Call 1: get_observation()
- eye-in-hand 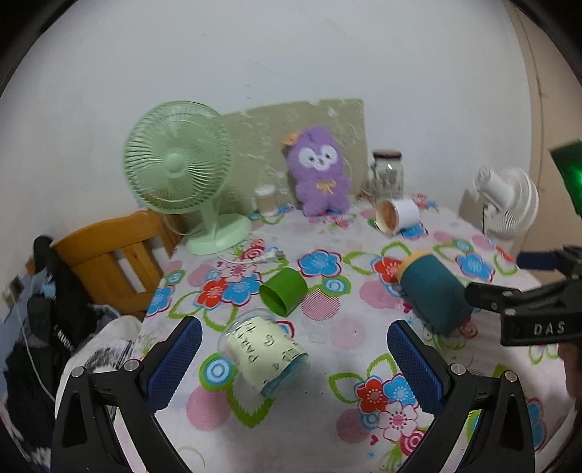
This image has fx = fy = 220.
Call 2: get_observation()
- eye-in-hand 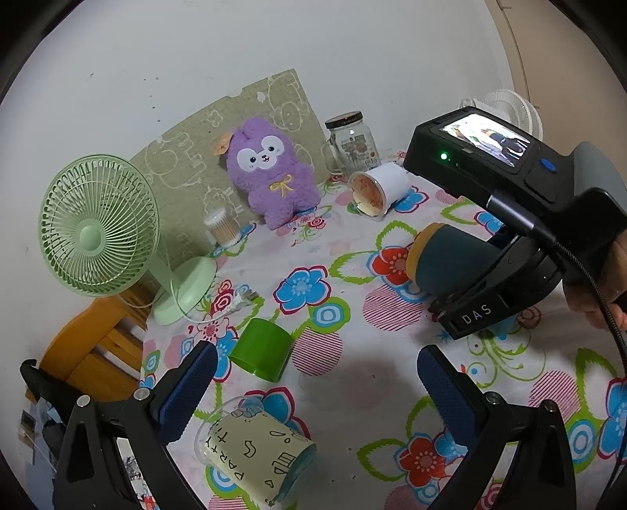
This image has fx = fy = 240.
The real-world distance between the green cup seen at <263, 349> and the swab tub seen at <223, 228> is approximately 33 centimetres.
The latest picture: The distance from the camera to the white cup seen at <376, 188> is 32 centimetres.
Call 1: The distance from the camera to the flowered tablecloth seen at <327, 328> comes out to 27 centimetres.
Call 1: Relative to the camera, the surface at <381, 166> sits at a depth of 46 centimetres.
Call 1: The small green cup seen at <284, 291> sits 27 centimetres from the camera.
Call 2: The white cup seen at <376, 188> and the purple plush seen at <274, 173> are 19 centimetres apart.
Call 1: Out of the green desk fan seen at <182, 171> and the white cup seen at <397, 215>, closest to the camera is the green desk fan.
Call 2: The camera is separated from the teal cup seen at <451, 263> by 17 centimetres.
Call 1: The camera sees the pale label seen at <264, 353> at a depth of 18 centimetres.
